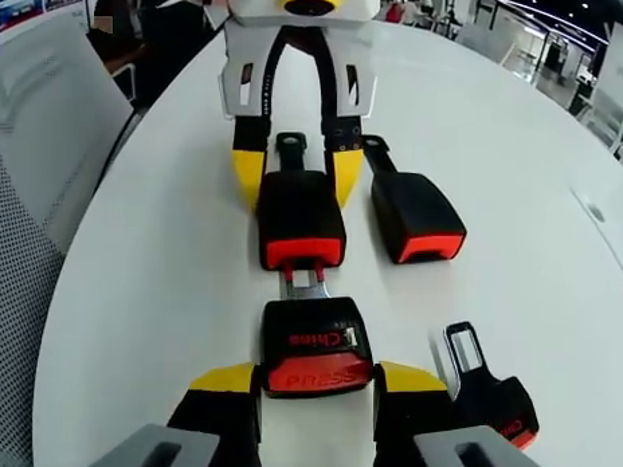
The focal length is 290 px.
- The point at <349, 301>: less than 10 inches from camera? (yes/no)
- yes
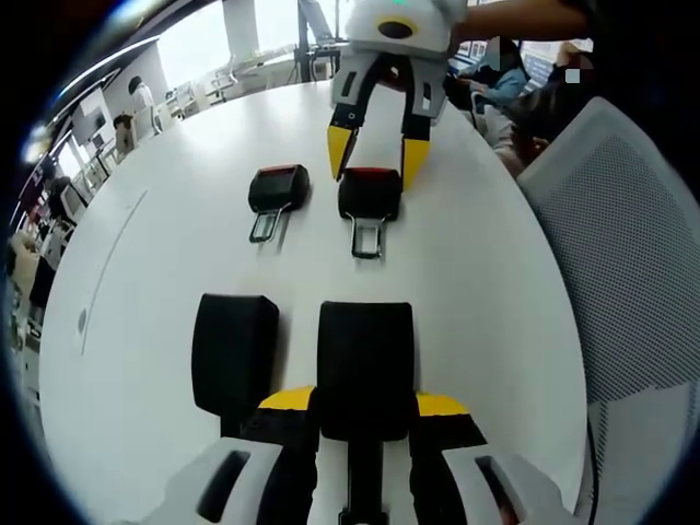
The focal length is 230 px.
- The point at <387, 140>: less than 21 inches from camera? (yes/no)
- yes
